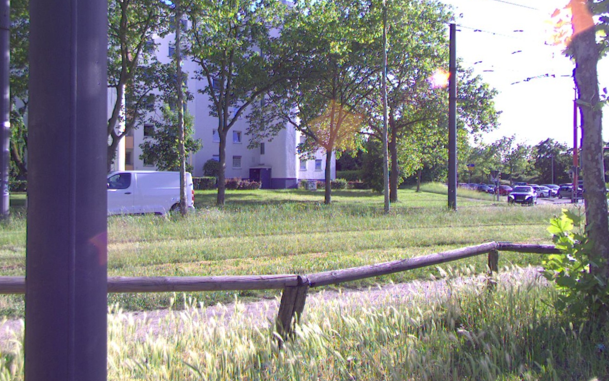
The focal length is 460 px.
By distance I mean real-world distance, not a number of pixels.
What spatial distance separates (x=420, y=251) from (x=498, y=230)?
5290 mm

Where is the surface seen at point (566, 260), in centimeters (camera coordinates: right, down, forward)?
(249, 65, 481)

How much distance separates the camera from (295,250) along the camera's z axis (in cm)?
886

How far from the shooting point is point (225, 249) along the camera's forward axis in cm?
852

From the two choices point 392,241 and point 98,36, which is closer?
point 98,36

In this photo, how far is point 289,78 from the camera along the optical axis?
31.4m

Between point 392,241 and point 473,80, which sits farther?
point 473,80

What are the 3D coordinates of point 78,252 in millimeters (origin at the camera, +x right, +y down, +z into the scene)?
(-3825, 1026, 7492)

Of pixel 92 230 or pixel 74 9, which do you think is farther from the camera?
pixel 92 230

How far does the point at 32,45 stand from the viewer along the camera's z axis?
5.66 ft

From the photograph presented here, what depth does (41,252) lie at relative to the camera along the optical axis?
7.14m

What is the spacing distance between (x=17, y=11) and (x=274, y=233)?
1032cm

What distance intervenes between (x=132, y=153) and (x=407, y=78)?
27.2 meters

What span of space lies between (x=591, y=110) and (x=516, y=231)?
30.8ft

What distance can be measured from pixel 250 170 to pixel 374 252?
150 feet

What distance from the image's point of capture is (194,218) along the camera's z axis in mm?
14634

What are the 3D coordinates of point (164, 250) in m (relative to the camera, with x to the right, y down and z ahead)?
(-2.59, 1.07, 8.34)

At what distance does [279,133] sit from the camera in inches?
2027

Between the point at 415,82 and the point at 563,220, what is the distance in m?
24.7

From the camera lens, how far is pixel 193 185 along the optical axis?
17478 mm

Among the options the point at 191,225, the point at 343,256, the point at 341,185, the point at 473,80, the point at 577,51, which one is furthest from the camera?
the point at 341,185

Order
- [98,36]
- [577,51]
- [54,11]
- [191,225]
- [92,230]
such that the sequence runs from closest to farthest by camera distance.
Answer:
[54,11]
[98,36]
[577,51]
[92,230]
[191,225]

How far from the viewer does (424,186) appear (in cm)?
6206
